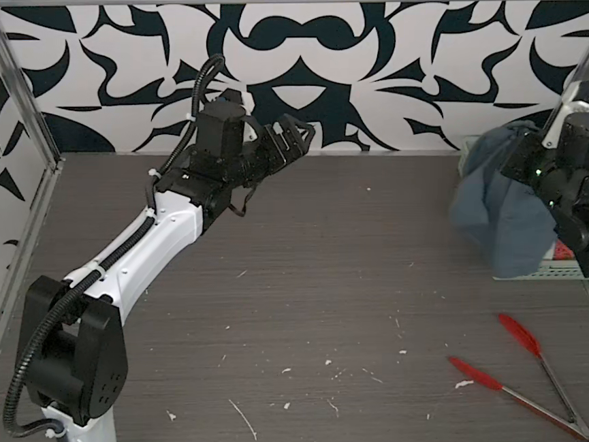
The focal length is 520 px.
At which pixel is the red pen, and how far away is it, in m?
(523, 336), 0.927 m
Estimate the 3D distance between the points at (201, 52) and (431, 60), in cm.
48.7
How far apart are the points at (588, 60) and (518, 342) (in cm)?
59.7
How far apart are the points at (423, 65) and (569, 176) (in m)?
0.614
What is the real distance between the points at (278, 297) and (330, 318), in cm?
10.8
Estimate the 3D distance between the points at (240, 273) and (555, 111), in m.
0.807
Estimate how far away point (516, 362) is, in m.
0.907
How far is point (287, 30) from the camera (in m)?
1.042
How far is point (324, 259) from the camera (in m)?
1.064
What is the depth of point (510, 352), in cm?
93.1
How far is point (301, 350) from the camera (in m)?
0.927
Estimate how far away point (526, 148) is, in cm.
64.9
